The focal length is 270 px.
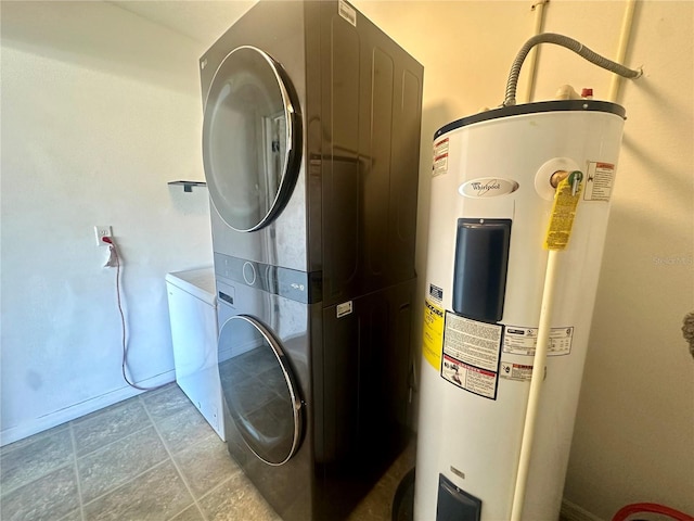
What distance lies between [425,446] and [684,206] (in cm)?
106

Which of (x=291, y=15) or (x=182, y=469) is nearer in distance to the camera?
(x=291, y=15)

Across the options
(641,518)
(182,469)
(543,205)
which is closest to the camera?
(543,205)

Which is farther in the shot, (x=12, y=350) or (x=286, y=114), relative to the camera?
(x=12, y=350)

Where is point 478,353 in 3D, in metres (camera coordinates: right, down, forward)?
(0.33, 0.23, 0.67)

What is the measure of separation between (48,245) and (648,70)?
8.85 ft

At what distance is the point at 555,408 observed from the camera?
67cm

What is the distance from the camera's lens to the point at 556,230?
0.56 m

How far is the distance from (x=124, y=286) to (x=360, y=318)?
170 centimetres

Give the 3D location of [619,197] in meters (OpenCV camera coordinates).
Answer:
(0.89, -0.21, 0.88)

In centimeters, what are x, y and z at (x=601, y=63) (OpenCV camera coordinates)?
(70, -54, 75)

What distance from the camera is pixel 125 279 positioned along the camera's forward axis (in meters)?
1.77

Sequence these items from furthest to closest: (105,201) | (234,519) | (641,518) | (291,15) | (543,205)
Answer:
(105,201), (234,519), (641,518), (291,15), (543,205)

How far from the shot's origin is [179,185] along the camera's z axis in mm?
1920

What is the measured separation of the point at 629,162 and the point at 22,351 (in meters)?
2.85

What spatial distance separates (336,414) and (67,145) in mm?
2010

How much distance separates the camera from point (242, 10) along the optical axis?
1628 mm

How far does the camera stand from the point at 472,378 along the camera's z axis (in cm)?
69

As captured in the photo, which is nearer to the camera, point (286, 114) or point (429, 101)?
point (286, 114)

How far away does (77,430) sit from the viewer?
157 centimetres

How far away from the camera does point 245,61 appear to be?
0.84m

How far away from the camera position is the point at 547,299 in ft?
1.91

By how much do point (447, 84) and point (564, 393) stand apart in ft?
4.12
